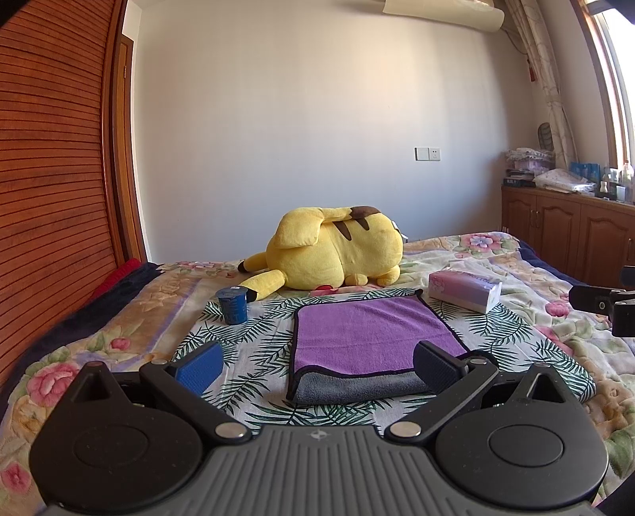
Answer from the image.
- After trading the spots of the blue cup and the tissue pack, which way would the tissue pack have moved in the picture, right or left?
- Left.
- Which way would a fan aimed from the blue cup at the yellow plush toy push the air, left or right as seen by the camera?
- Right.
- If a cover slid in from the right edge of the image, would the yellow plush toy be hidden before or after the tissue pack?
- After.
